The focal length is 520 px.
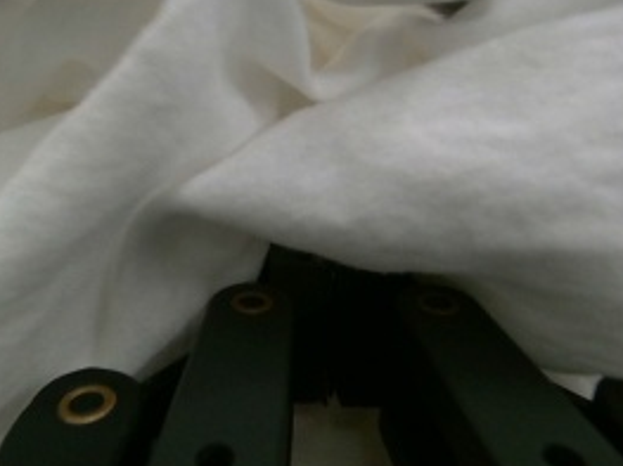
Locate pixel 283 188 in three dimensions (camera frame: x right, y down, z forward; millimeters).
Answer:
(-4, -6, 65)

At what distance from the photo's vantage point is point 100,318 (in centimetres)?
7.2

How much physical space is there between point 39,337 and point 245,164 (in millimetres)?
36

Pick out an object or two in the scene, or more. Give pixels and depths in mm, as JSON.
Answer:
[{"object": "white cloth", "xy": [422, 204], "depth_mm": 61}]

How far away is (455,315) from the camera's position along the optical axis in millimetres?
72

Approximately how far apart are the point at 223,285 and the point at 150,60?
3.5 centimetres

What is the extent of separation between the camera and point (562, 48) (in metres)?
0.063

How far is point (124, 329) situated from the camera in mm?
73

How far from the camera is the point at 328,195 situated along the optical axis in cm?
6.4

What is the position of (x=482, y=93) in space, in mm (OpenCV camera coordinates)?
(20, -17, 64)

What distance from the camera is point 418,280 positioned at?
8.2cm

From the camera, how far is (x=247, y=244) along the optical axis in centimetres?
8.0

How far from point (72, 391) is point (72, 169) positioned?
0.089 feet

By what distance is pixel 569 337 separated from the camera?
0.224ft
